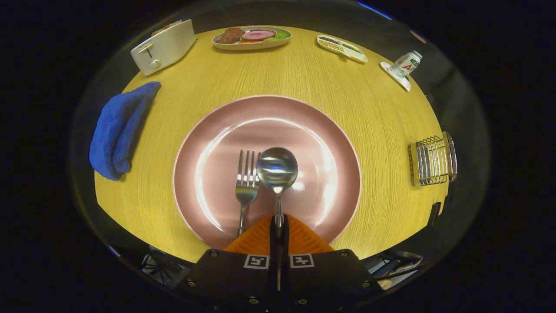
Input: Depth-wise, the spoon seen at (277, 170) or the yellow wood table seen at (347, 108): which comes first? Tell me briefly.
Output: Going with the spoon.
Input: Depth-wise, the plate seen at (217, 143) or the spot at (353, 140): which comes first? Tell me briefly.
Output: Going with the plate seen at (217, 143).
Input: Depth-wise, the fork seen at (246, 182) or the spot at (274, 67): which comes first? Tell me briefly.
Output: Going with the fork seen at (246, 182).
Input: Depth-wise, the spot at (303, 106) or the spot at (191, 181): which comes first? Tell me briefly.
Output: Going with the spot at (191, 181).
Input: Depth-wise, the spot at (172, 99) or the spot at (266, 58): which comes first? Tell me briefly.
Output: Going with the spot at (172, 99).
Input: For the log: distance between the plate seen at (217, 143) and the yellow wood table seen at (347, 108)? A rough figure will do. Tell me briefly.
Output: Straight line: 0.21 m.
